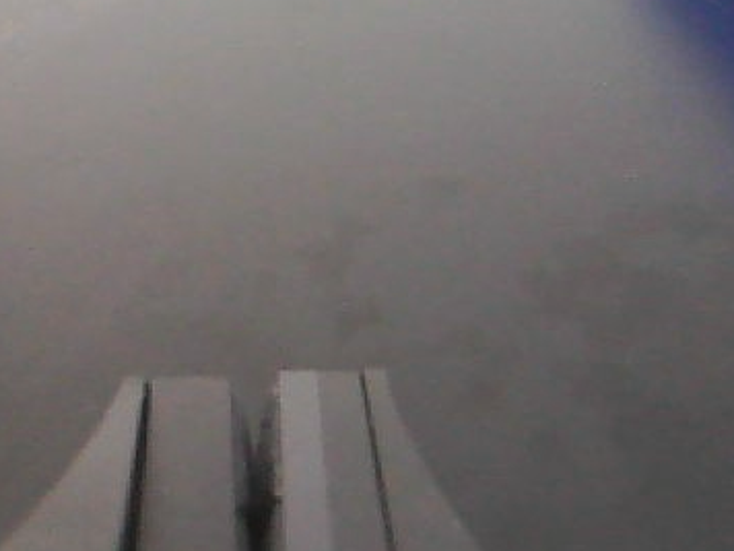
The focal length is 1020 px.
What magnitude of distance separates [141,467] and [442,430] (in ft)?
0.585

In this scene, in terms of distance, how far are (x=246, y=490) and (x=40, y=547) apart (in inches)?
0.81

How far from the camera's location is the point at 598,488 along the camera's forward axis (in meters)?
0.253

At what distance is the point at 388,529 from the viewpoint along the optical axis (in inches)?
3.50

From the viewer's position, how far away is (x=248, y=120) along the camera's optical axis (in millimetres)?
383

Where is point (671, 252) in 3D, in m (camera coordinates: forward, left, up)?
(0.307, -0.087, 0.007)

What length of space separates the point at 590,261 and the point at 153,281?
0.134m

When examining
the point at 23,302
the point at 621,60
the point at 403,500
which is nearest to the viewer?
the point at 403,500

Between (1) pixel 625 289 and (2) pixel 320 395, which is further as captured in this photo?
(1) pixel 625 289

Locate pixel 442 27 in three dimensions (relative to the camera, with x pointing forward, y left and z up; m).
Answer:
(0.415, -0.031, 0.102)

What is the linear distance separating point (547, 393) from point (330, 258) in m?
0.082

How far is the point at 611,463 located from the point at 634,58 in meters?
0.180

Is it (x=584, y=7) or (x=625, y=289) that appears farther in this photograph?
(x=584, y=7)

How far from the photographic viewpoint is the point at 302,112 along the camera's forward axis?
38.3 centimetres

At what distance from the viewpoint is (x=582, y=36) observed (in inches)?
15.60

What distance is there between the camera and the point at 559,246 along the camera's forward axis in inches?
12.33

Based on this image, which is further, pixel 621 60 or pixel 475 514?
pixel 621 60

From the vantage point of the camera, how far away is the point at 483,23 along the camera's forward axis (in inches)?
16.28

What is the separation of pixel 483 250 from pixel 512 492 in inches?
3.34

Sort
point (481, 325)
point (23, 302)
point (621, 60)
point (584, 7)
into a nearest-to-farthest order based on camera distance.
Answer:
point (481, 325)
point (23, 302)
point (621, 60)
point (584, 7)

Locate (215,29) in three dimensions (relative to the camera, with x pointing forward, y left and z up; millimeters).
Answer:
(439, 67, 109)

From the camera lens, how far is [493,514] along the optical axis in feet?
0.819

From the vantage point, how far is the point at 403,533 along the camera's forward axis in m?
0.088
